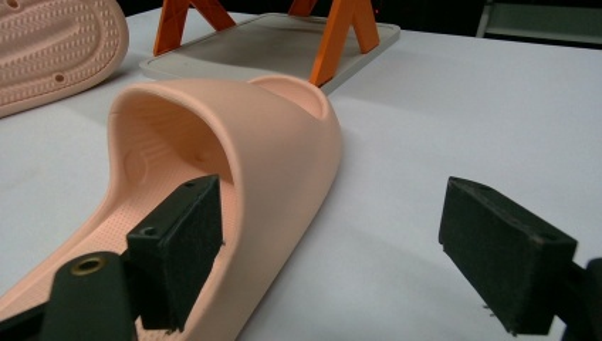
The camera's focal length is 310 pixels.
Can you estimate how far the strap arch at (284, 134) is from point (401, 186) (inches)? In the real scene, point (401, 186) and the strap arch at (284, 134) are separated by 3.4 inches, point to point.
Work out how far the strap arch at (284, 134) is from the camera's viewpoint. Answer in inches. The camera sees the strap arch at (284, 134) at a depth of 6.1 inches.
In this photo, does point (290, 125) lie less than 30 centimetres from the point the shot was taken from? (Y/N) Y
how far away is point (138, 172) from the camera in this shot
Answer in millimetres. The z-distance from the camera to point (138, 172) is 165 millimetres.
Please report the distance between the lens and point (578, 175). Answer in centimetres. Seen from the camera, point (578, 175) lies at a depth of 19.2 centimetres.
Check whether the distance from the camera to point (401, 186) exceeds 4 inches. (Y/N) Y
